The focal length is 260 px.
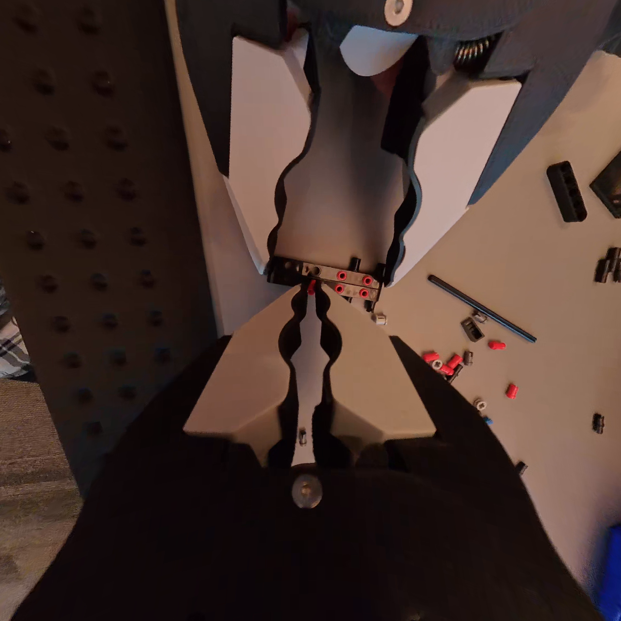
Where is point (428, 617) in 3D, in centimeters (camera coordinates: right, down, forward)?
(1.6, 4.3, 3.6)

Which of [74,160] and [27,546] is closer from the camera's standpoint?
[74,160]

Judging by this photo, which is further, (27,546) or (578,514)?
(27,546)

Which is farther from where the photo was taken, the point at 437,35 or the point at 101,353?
the point at 101,353

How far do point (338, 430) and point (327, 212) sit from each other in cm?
12.4

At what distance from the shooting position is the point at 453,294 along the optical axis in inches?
6.77

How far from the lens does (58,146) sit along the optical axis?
119 millimetres

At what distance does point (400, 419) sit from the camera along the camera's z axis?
67 millimetres

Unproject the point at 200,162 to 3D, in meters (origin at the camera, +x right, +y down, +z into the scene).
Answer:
(-0.060, -0.082, 0.143)

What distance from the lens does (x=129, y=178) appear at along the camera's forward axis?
12.6 centimetres

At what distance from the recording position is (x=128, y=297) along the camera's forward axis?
140 mm

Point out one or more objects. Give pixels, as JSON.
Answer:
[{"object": "red pin", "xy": [311, 287]}]

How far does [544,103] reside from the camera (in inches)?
2.97

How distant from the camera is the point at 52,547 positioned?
1061 mm

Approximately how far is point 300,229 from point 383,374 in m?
0.107

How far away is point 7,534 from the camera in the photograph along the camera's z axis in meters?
1.026

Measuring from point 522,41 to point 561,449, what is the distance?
0.288 metres

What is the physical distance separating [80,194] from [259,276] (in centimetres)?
9.4
